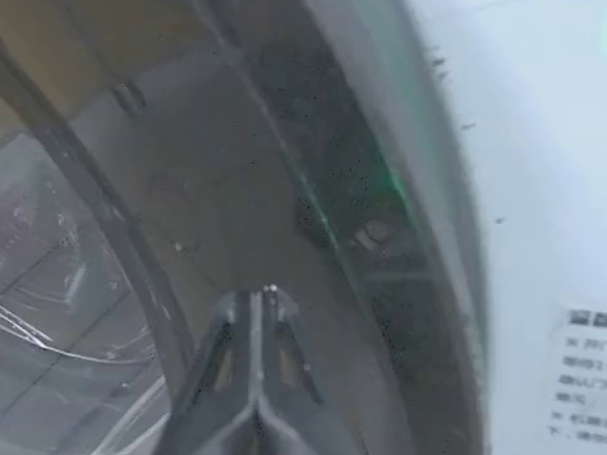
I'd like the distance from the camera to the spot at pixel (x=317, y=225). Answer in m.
about 0.111m
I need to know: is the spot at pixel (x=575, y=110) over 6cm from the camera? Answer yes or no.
yes
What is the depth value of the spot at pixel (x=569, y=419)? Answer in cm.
about 17.1cm
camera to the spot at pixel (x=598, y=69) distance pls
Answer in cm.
about 12.2cm
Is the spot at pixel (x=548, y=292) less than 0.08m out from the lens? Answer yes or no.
no
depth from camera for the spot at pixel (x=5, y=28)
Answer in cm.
about 11.5cm
